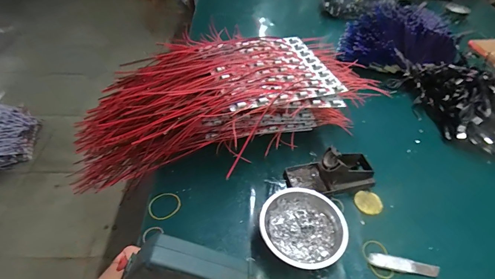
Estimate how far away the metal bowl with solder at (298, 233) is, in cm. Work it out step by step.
Opposite edges: (259, 228), (348, 228)
Real size ≈ 13.8 cm
Size in the image = 348 − 259 = 89 px
Focal length ≈ 300 px
Distance from the camera = focal length × real size ÷ size in the image = 300 × 13.8 ÷ 89 = 46.5 cm
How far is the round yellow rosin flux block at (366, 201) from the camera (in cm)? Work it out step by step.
Opposite edges: (354, 203), (382, 203)
Real size ≈ 5.0 cm
Size in the image = 382 − 354 = 28 px
Distance from the camera = focal length × real size ÷ size in the image = 300 × 5.0 ÷ 28 = 53.6 cm
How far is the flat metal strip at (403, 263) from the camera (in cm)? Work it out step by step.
Opposite edges: (367, 258), (439, 272)
Real size ≈ 11.1 cm
Size in the image = √((439 − 367)² + (272 − 258)²) = 73 px
Distance from the camera = focal length × real size ÷ size in the image = 300 × 11.1 ÷ 73 = 45.6 cm
